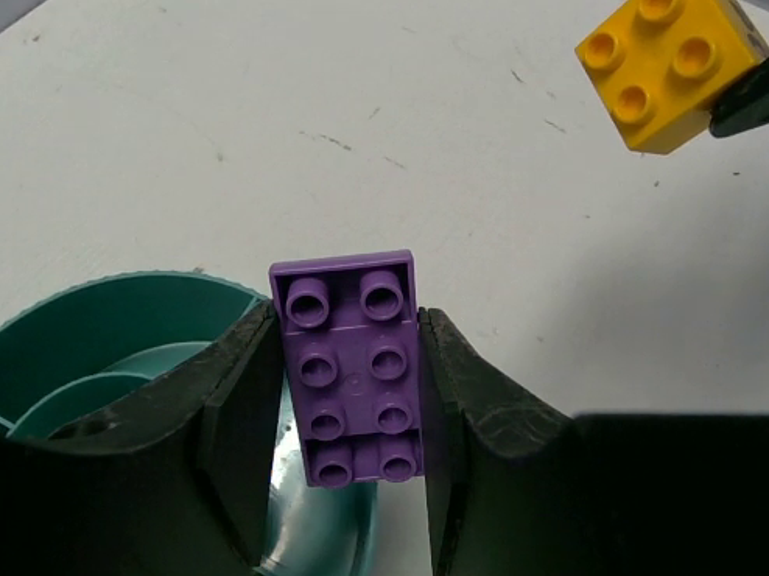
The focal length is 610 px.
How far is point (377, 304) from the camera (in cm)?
13.6
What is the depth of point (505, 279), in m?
0.325
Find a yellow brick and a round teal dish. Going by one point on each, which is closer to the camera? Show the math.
Yellow brick: at (682, 39), depth ≈ 13.4 cm
Round teal dish: at (97, 340), depth ≈ 24.2 cm
Comparison: 13.4 < 24.2
Closer to the camera: yellow brick
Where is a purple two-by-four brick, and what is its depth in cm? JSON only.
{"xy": [346, 309], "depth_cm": 13.8}
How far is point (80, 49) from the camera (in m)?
0.389
